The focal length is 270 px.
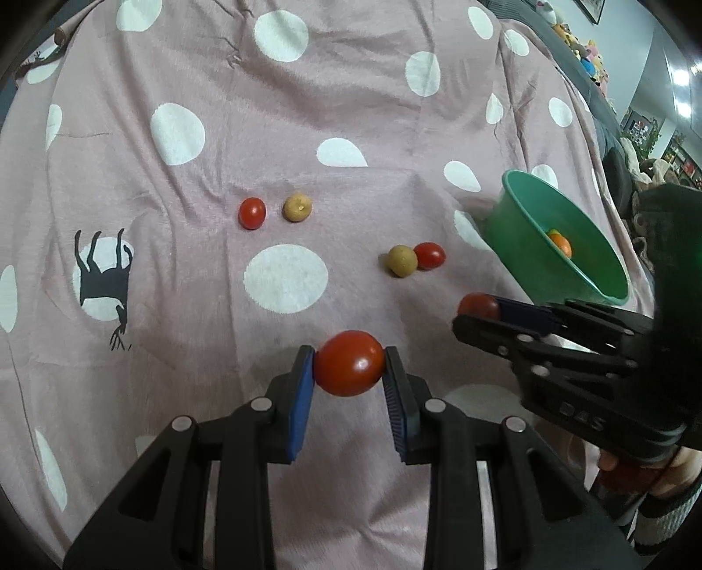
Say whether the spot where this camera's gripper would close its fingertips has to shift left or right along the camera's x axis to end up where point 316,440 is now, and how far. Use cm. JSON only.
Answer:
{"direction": "left", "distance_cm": 2.0}

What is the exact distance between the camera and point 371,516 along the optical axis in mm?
93

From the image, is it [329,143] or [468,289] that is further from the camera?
[329,143]

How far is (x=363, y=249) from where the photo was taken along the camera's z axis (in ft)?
0.796

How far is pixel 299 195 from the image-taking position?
243 mm

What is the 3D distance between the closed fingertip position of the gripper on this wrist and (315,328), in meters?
0.062

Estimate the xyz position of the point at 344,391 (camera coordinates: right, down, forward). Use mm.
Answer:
(-3, 43, 106)

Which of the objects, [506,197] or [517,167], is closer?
[506,197]

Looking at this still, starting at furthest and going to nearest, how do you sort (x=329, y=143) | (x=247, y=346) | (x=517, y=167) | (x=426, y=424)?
(x=517, y=167) > (x=329, y=143) > (x=247, y=346) > (x=426, y=424)

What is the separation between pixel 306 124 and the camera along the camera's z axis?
278mm

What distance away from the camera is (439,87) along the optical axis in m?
0.301

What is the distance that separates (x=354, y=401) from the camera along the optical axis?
15.7 cm

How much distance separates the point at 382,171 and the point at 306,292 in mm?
171

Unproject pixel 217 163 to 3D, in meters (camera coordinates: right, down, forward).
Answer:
(-0.129, -0.118, 0.217)

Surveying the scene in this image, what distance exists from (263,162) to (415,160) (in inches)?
8.84

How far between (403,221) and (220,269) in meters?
0.181

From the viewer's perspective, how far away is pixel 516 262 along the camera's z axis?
21.7cm

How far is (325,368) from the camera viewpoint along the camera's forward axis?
105 millimetres

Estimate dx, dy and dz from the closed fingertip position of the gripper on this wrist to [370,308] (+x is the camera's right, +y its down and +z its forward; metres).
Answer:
(0.015, -0.018, 0.075)

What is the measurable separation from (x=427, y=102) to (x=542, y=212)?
0.229 metres

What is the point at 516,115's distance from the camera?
0.374 metres

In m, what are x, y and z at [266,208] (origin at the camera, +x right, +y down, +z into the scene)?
(-0.083, -0.076, 0.248)

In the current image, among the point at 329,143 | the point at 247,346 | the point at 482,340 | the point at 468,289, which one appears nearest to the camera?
the point at 482,340

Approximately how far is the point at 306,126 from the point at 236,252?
0.181 metres

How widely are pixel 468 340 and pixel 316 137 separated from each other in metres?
0.280

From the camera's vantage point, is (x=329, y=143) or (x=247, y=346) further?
(x=329, y=143)

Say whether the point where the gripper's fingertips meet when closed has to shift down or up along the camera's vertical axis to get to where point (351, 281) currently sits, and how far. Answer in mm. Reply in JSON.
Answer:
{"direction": "up", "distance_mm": 39}
